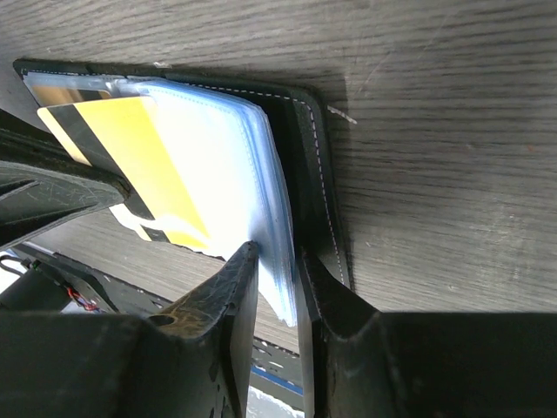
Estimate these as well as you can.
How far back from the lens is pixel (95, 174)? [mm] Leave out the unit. 166
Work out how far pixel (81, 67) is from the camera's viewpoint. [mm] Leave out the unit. 149
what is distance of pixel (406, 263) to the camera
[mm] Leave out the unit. 130
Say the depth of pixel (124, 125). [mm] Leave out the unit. 142
